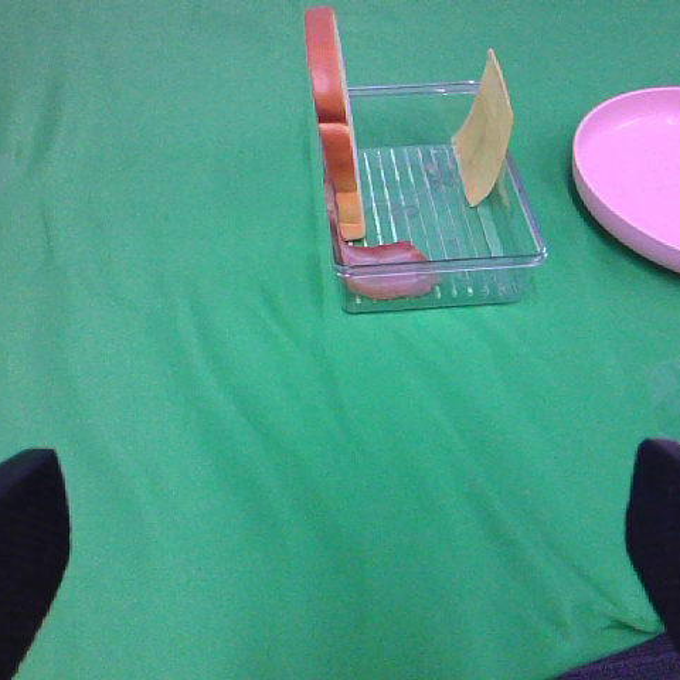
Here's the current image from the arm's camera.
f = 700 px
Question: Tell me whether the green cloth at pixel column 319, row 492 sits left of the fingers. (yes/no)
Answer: yes

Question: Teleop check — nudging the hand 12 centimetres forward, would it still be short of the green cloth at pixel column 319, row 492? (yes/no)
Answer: yes

